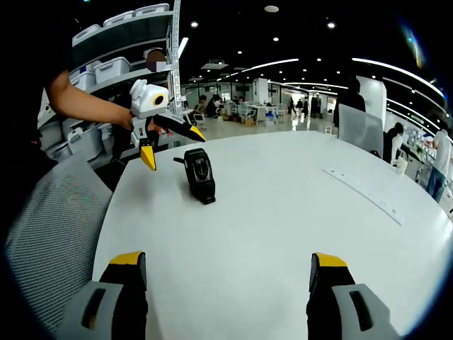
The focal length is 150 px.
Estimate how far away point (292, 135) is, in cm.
71.6
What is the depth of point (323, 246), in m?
0.172
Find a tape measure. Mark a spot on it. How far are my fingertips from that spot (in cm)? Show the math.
Where the fingertips would meet: at (233, 248), depth ≈ 12.5 cm
Tape measure: at (198, 174), depth ≈ 27.2 cm
Ahead = object depth − fingertip depth = 27.2 − 12.5 = 14.7 cm
Right of the fingertips ≈ -6.0 cm
Down from the fingertips ≈ -7.2 cm
Distance = √(ahead² + right² + down²) = √(14.7² + (-6.0)² + (-7.2)²) = 17.4 cm
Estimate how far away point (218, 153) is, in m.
0.527
